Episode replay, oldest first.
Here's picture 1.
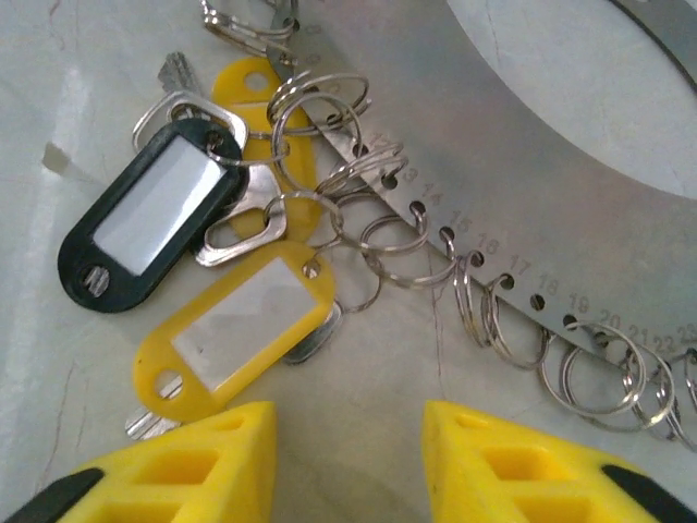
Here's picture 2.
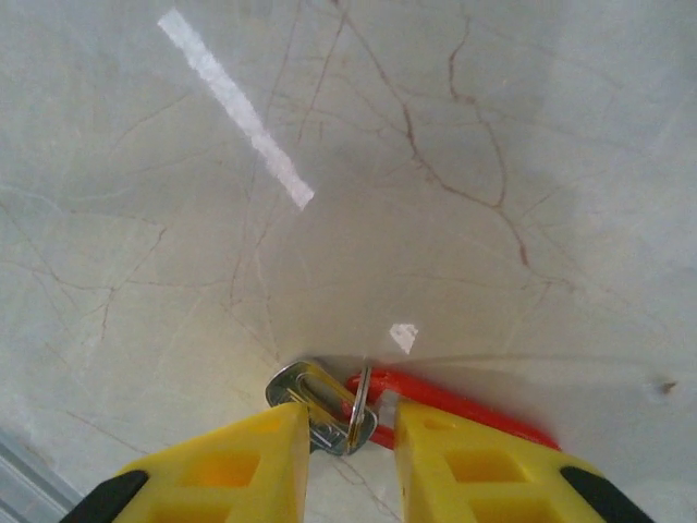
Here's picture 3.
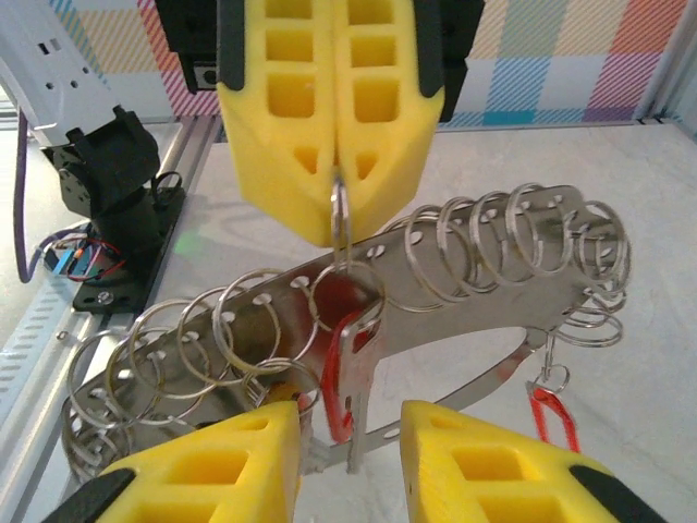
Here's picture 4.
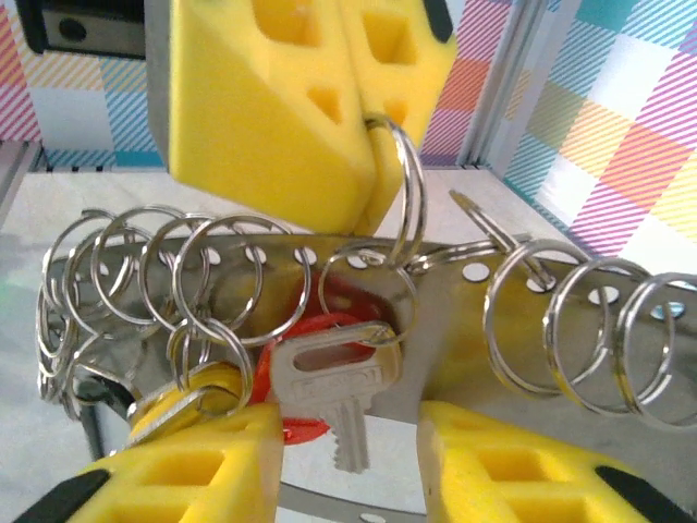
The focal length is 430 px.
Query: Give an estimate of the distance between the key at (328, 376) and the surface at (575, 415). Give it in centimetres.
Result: about 5.4 cm
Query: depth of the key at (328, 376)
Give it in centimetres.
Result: about 8.2 cm
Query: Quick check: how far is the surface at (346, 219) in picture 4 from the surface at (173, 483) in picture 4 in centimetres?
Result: about 5.1 cm
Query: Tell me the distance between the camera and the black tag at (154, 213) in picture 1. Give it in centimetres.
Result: about 9.5 cm
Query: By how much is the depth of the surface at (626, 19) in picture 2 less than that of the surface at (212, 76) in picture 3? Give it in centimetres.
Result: 10.0 cm
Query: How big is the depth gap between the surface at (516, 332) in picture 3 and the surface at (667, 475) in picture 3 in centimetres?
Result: about 8.9 cm
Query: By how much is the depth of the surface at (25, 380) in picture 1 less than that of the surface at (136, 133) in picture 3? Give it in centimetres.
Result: 31.2 cm
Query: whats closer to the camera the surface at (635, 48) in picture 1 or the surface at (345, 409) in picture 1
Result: the surface at (345, 409) in picture 1
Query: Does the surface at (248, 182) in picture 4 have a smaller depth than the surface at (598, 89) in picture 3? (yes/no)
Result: yes
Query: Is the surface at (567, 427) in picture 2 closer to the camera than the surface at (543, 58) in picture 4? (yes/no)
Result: yes
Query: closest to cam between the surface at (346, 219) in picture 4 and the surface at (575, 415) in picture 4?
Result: the surface at (346, 219) in picture 4
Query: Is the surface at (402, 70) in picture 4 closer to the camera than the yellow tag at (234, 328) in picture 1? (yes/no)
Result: yes
